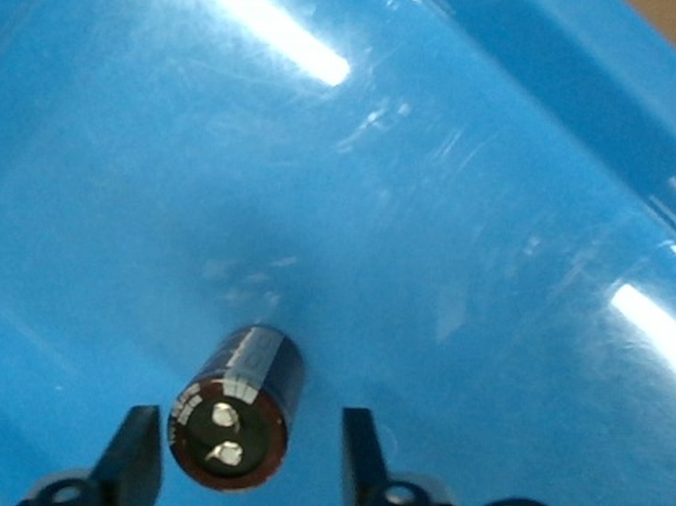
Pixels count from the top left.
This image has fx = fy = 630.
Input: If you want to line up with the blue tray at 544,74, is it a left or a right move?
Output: Relative to the gripper, the blue tray at 544,74 is on the right.
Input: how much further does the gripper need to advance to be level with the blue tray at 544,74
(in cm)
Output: For the fingertips to be even with the blue tray at 544,74, the arm must advance 1.3 cm.
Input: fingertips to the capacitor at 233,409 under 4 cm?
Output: yes
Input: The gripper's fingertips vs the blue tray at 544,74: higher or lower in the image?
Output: The gripper's fingertips are lower in the image.
